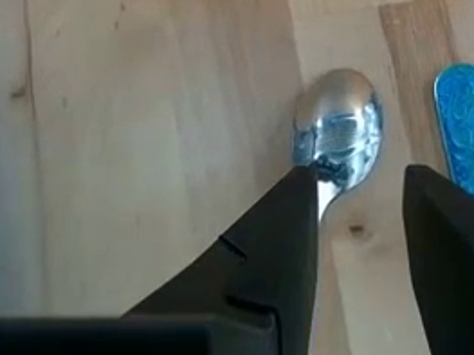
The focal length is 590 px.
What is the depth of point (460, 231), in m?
0.08
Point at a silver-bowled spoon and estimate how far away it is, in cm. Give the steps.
Pixel: (339, 123)
Endpoints: (315, 83), (360, 183)
Apparent span = √((360 - 315)² + (183 - 83)²) = 110 px
Actual span ≈ 3.7 cm
Depth = focal length × actual span / apparent span = 590 × 3.7 / 110 = 19.8 cm
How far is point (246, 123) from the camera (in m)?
0.20
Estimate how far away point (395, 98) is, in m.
0.20
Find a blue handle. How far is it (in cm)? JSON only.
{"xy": [464, 128], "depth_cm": 19.9}
